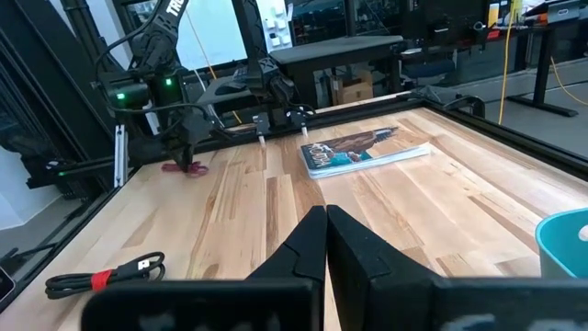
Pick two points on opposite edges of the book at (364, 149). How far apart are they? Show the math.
True size ≈ 23.0 cm
Edges: (305, 163), (422, 137)
Size in pixels = sqrt((422 - 305)^2 + (163 - 137)^2) = 120 px
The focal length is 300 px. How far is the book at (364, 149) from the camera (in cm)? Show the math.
Distance from the camera = focal length * true size / size in pixels = 300 * 23.0 / 120 = 57.5 cm
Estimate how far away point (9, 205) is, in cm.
236.2
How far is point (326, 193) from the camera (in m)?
0.456
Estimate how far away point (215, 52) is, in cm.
291.9
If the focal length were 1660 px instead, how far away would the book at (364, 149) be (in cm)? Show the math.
Distance from the camera = focal length * true size / size in pixels = 1660 * 23.0 / 120 = 318.2 cm
